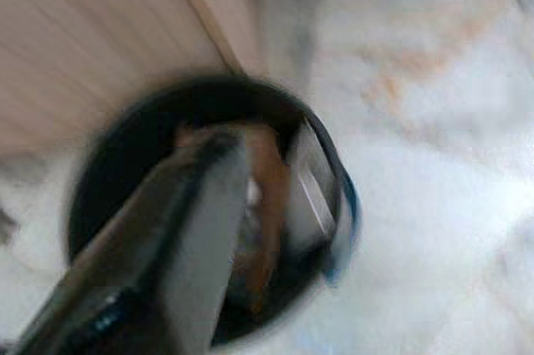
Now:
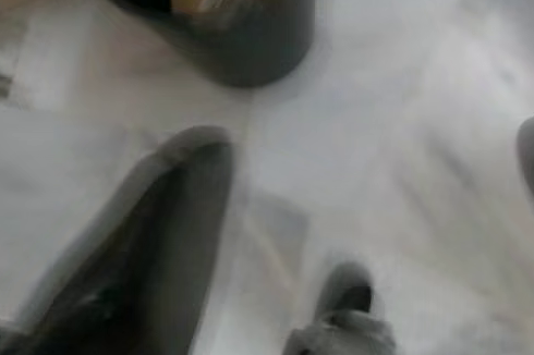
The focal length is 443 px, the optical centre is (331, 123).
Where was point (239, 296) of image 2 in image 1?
out of view
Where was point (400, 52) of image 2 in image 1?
[416, 257]
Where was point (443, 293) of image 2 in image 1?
out of view
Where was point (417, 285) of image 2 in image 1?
out of view
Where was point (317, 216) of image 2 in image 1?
out of view
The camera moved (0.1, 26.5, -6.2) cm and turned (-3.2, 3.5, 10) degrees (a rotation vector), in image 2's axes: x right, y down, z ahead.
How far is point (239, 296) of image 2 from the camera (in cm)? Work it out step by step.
In image 1: out of view, so can't triangulate
Estimated depth ≈ 66.6 cm
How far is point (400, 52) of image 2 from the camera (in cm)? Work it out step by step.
In image 1: (416, 257)
Lens distortion: small
Without the rotation = (416, 257) rotated by (3.2, -3.5, -10) degrees = (407, 215)
Shift in y = 215 − 52 = 163 px
Pixels from centre = 215 − 123 = 92 px
Depth = (focal length × move down − pixels from centre × move ahead) ÷ shift = (443 × 26.5 − 92 × (-6.2)) ÷ 163 = (11739.5 − (-570.4)) ÷ 163 = 12309.9 ÷ 163 = 75.5 cm
